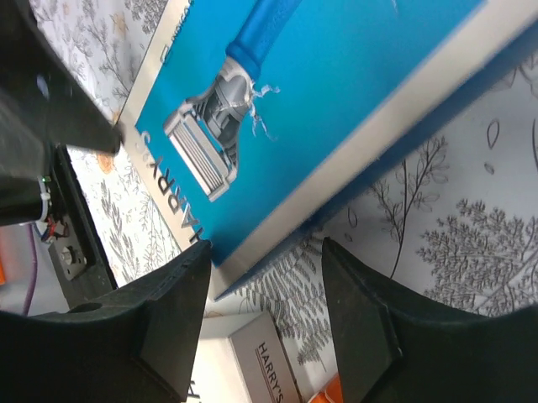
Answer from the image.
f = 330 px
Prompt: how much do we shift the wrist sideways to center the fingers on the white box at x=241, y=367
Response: 0.5 inches left.

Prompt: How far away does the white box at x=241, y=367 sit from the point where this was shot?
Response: 6.1 inches.

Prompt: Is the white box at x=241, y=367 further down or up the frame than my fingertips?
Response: Down.

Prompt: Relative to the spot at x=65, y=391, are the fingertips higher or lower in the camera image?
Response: Higher.

